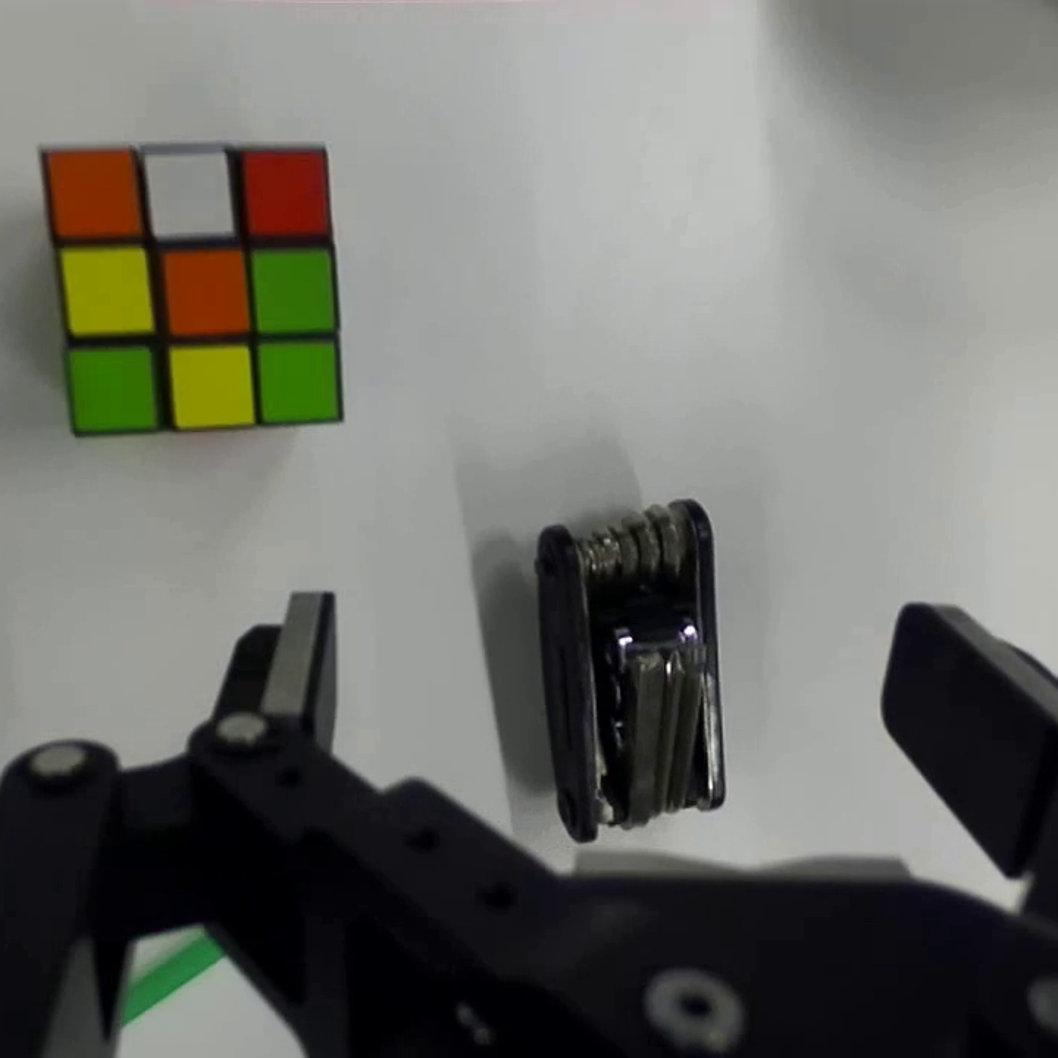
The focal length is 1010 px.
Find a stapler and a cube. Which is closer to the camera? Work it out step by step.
Stapler: at (656, 692), depth: about 24.8 cm
Cube: at (202, 296), depth: about 19.3 cm
Comparison: 19.3 < 24.8
Closer to the camera: cube
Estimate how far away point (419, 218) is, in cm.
25.3
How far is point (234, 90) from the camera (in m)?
0.239
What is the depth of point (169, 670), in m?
0.258
